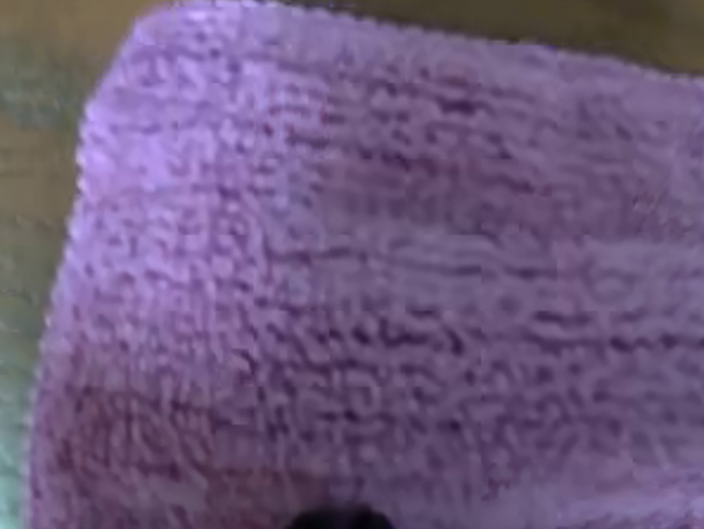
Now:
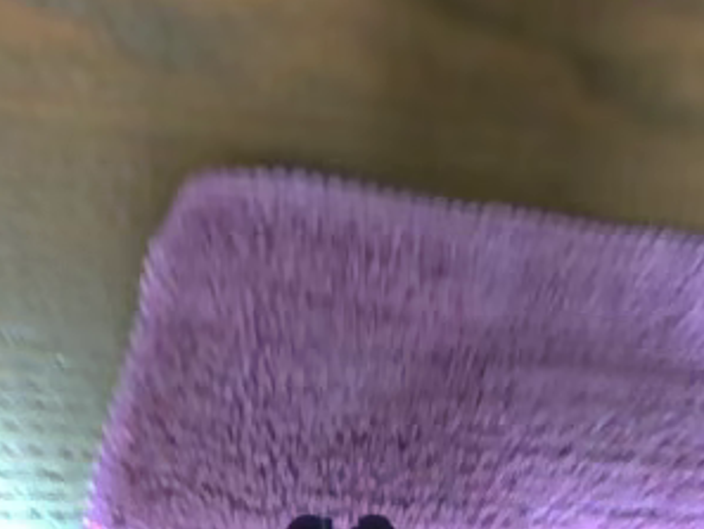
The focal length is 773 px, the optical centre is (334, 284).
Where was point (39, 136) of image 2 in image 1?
out of view
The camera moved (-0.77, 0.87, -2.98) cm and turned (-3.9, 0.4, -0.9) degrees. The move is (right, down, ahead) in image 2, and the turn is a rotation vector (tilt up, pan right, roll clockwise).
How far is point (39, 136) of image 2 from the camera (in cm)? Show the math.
Same point in image 1: out of view, so can't triangulate
Depth by eye ≈ 12.3 cm
